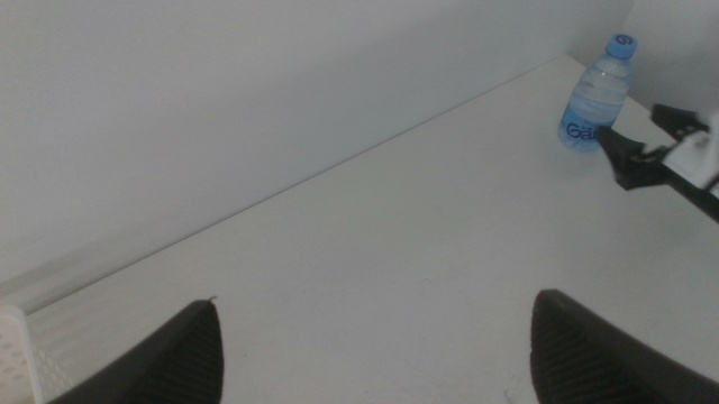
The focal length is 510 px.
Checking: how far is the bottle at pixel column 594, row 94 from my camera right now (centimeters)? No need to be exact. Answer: about 64 centimeters
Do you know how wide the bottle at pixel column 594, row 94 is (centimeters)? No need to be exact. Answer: about 6 centimeters
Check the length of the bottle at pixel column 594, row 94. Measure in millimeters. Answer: about 157 millimeters
